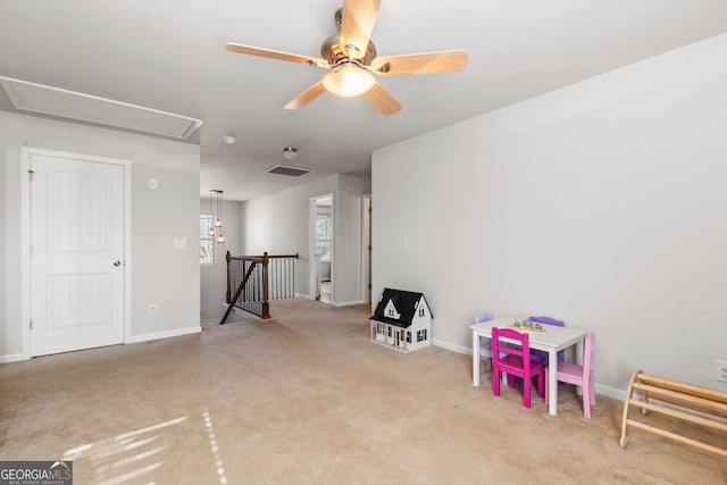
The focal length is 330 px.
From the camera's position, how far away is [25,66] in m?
2.34

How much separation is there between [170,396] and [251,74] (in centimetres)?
246

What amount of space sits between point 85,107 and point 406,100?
9.35 ft

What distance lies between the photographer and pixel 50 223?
3357 mm

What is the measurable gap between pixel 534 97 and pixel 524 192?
80cm

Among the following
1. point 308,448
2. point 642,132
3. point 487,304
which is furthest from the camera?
point 487,304

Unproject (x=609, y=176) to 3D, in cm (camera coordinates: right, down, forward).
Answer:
(180, -48, 245)

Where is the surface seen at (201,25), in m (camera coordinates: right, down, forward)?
(-0.93, -1.25, 1.92)

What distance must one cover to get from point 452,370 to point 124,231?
3.77 m

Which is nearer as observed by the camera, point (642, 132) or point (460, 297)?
point (642, 132)

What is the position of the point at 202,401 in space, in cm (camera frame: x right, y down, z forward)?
(-116, 114, 240)

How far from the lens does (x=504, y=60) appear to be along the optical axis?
7.52ft

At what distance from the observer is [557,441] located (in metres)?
1.90

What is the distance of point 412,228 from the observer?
3941mm

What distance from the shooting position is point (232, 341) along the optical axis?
3881 millimetres

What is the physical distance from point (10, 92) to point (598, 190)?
15.3 feet

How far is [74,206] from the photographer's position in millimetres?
3469

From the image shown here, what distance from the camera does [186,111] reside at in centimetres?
316

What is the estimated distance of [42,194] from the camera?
331cm

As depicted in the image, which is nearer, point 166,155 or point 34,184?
point 34,184

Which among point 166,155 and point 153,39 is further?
point 166,155

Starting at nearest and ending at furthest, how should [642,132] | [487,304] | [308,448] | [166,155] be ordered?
[308,448] → [642,132] → [487,304] → [166,155]

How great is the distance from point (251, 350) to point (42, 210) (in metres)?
2.49
